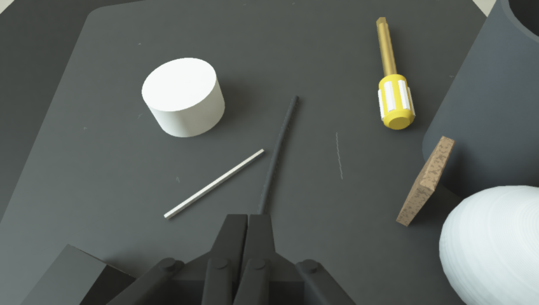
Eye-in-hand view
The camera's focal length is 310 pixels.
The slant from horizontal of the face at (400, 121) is 90°.
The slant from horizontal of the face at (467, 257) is 63°.
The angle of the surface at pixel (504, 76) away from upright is 0°.
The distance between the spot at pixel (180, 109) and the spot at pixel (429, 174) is 0.16 meters.
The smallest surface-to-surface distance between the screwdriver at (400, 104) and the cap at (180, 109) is 0.12 meters.
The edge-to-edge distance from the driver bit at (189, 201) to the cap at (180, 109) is 0.04 meters.
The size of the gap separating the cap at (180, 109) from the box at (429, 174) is 0.15 meters.
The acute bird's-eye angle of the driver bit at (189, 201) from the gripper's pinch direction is 38°.
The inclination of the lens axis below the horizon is 56°.
